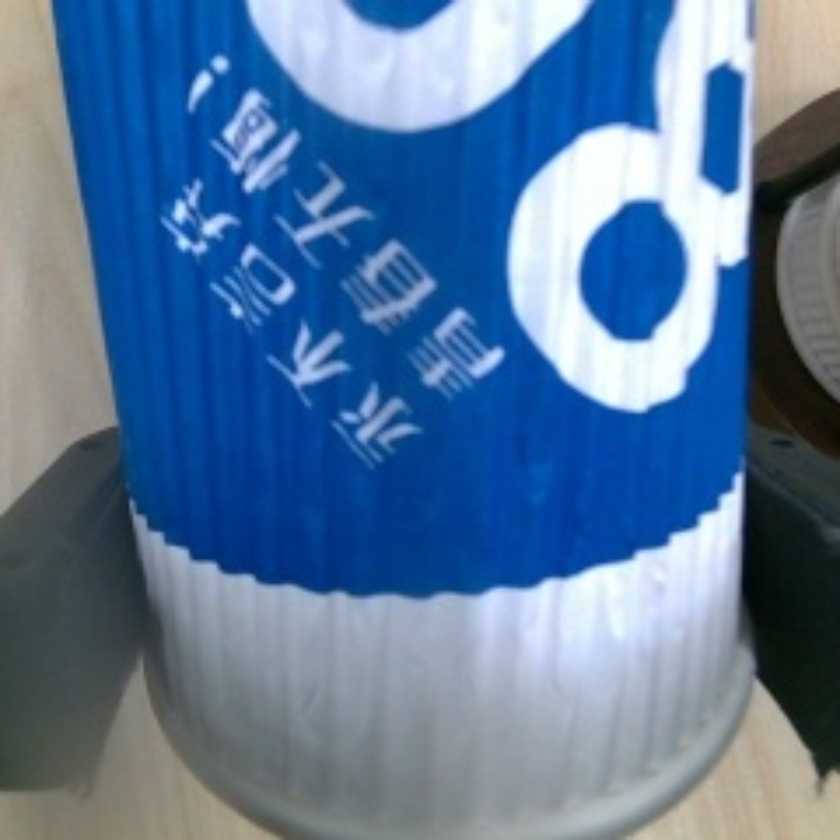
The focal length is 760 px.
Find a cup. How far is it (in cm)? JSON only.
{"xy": [404, 351], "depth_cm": 4.5}
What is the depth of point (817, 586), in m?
0.06
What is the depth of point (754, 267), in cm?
18.2
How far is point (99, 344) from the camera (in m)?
0.18
